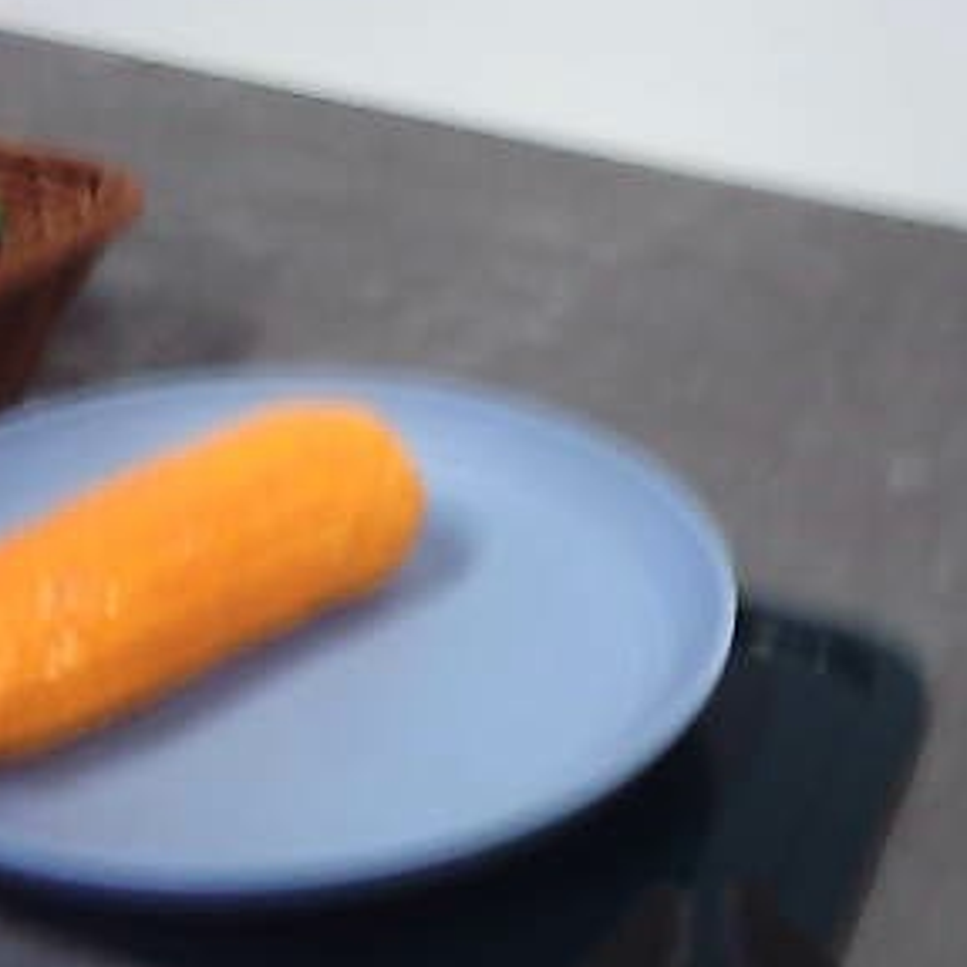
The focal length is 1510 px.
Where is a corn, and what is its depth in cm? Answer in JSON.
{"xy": [224, 540], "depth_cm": 32.2}
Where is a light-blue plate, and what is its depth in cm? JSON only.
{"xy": [547, 641], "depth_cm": 36.3}
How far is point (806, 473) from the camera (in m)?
0.480
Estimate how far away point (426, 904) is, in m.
0.295
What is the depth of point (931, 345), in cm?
58.7
